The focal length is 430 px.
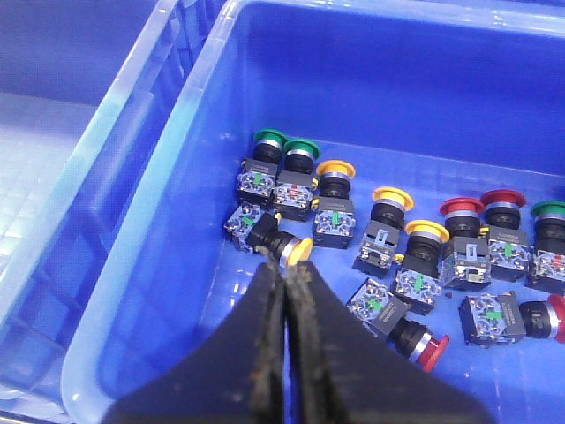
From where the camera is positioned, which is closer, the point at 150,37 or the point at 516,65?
the point at 150,37

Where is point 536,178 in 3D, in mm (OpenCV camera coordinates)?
(259, -14, 446)

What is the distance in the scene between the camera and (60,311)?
25.9cm

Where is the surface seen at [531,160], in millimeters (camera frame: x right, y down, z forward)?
(248, -32, 437)

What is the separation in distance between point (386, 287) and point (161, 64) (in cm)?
25.4

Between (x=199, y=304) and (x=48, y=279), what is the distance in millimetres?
133

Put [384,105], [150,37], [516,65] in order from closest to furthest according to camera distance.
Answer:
[150,37]
[516,65]
[384,105]

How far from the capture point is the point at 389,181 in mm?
443

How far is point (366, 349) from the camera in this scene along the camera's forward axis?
74mm

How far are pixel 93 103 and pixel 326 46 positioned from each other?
0.279m

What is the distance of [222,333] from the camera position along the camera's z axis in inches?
3.22

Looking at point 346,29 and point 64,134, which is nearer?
point 346,29

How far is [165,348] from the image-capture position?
287 millimetres

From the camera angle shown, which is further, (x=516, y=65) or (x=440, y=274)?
(x=440, y=274)

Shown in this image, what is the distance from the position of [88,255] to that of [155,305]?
58 mm

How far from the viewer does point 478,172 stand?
0.450m

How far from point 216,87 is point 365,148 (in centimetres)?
20.4

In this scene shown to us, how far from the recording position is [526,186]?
441mm

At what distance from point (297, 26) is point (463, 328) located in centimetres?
28.4

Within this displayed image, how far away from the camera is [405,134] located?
0.439m

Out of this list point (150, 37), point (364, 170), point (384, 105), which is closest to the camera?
point (150, 37)

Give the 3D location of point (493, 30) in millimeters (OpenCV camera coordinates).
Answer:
(160, -123, 333)

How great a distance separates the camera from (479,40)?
1.117ft
